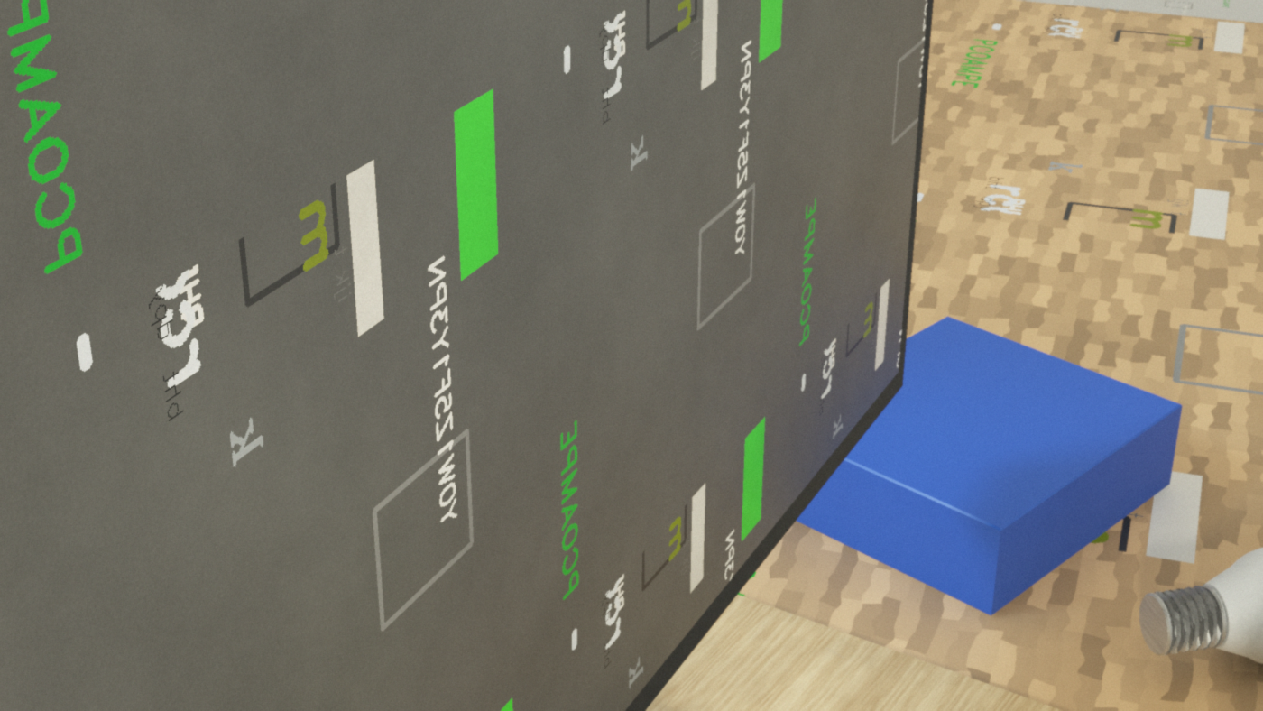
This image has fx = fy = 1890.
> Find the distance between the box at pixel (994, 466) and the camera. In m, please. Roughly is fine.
0.83
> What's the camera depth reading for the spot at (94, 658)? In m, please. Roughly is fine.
0.34
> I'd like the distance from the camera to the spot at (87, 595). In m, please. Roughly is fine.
0.33
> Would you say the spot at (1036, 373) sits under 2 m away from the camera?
yes
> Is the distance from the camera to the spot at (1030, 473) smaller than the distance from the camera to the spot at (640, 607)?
no
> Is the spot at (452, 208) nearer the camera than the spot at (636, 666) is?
yes
